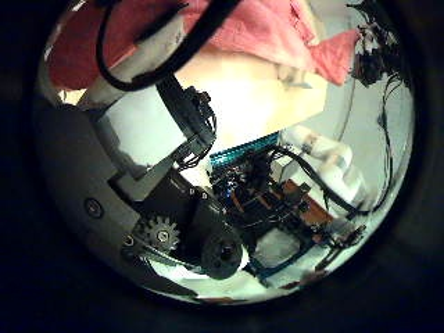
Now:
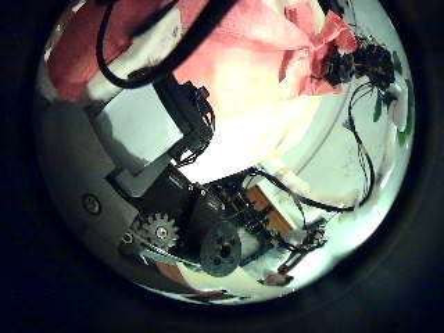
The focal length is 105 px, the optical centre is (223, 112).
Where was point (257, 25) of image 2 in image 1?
out of view
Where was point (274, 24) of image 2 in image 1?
out of view
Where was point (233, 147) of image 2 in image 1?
[225, 90]
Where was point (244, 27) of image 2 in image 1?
out of view
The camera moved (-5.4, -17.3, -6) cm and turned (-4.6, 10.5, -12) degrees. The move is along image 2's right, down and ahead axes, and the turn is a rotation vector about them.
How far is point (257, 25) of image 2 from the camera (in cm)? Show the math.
Match in image 1: out of view, so can't triangulate
Estimated depth ≈ 14.7 cm
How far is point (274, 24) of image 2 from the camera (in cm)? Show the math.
Match in image 1: out of view, so can't triangulate
Estimated depth ≈ 16.0 cm
